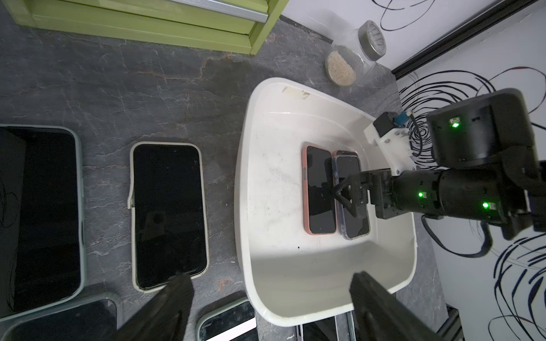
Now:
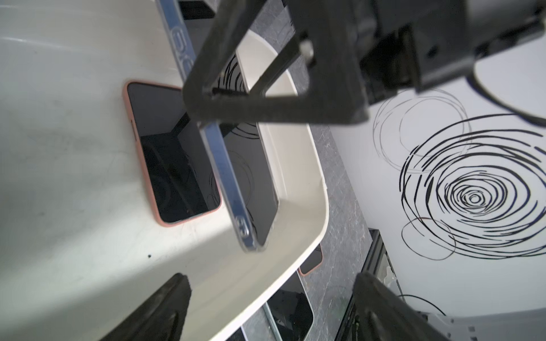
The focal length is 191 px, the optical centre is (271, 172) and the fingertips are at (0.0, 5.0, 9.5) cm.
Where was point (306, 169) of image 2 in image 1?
[401, 227]
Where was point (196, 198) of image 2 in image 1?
[325, 222]
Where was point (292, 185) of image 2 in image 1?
[385, 235]
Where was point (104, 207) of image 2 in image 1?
[286, 212]
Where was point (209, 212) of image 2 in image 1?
[328, 233]
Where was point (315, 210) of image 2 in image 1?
[403, 260]
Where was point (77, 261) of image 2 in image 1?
[274, 236]
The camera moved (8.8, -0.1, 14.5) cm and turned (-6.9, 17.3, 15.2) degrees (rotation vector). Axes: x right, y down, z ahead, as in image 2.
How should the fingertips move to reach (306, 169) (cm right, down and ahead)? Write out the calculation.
In image 1: (401, 227)
Lens distortion: small
Without the rotation = (401, 227) rotated by (6.9, -17.3, -15.2) degrees = (333, 174)
Shift in x = 333 - 306 = 27 px
Pixels from centre = 333 - 271 = 62 px
Depth = (focal length × move right - pixels from centre × move ahead) / shift = (191 × 8.8 - 62 × 14.5) / 27 = (1680.8 - 899) / 27 = 781.8 / 27 = 29.0 cm
Right of the camera = (x - centre x) × depth / focal length = (306 - 271) × 29.0 / 191 = 5.3 cm
Down from the camera = (y - centre y) × depth / focal length = (169 - 172) × 29.0 / 191 = -0.5 cm
From the fingertips = (right, down, depth) - fingertips = (5.3, -0.5, 29.0) - (0.0, 5.0, 9.5) = (5.3, -5.5, 19.5) cm
Between the fingers? no
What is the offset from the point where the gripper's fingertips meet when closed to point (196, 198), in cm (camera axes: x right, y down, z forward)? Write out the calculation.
In image 1: (325, 222)
Lens distortion: small
Without the rotation = (325, 222) rotated by (6.9, -17.3, -15.2) degrees = (274, 189)
Shift in x = 274 - 196 = 78 px
Pixels from centre = 274 - 271 = 3 px
Depth = (focal length × move right - pixels from centre × move ahead) / shift = (191 × 8.8 - 3 × 14.5) / 78 = (1680.8 - 43.5) / 78 = 1637.3 / 78 = 21.0 cm
Right of the camera ≈ -8.2 cm
Down from the camera ≈ 2.7 cm
From the fingertips = (right, down, depth) - fingertips = (-8.2, 2.7, 21.0) - (0.0, 5.0, 9.5) = (-8.2, -2.3, 11.5) cm
Between the fingers? no
